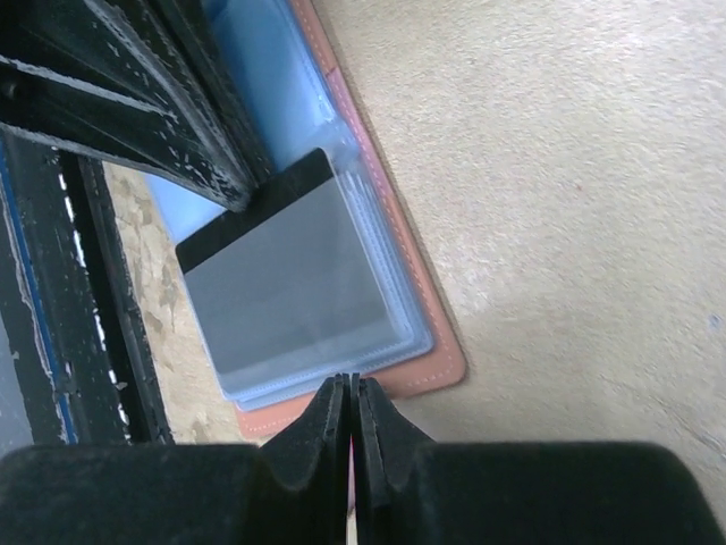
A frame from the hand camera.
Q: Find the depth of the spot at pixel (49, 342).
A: 28.7 centimetres
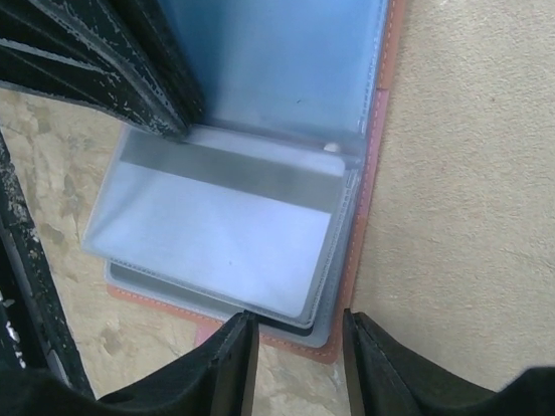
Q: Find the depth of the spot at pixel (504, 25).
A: 12.7 centimetres
